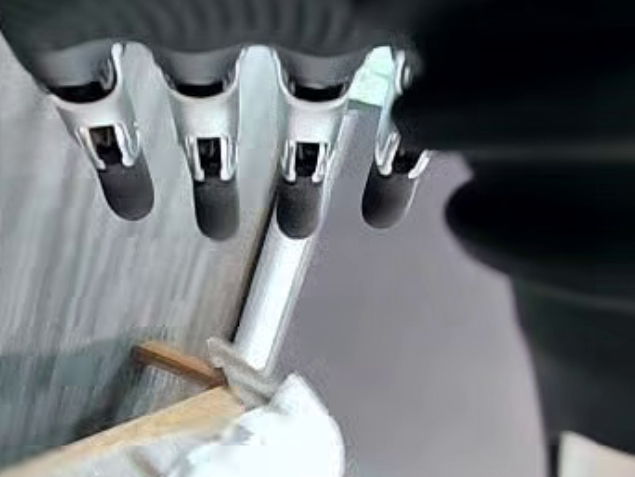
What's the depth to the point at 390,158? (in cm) 15.4 centimeters
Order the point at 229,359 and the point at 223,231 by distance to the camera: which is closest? the point at 223,231
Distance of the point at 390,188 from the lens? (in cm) 16.1 centimeters
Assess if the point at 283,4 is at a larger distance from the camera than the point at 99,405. no
